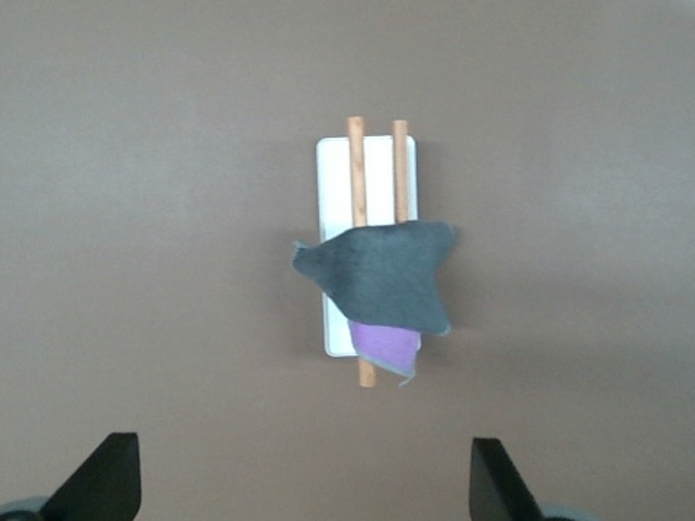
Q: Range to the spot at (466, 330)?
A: Around 63.6 cm
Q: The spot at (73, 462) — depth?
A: Around 63.6 cm
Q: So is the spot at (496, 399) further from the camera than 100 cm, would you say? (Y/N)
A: N
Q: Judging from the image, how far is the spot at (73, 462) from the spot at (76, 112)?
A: Around 39.4 cm
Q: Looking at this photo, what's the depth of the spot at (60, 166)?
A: Around 61.3 cm
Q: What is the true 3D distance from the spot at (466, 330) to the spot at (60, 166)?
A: Around 48.7 cm
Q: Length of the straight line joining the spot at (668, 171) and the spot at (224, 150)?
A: Around 49.6 cm
